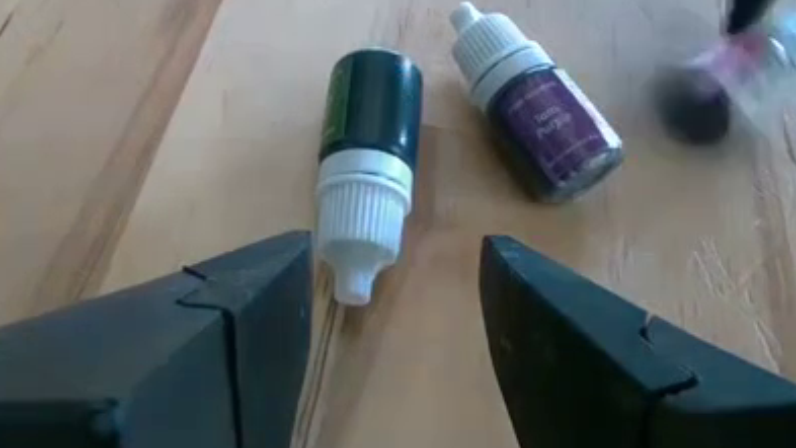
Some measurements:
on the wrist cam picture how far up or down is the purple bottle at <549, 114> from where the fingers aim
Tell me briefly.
That's 17 millimetres up, gripper frame.
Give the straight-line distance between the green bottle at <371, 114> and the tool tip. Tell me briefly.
Approximately 31 millimetres.
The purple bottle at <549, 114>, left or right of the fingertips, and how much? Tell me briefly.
Maybe 31 millimetres to the right.
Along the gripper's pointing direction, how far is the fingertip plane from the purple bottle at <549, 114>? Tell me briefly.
Roughly 28 millimetres ahead of the tips.
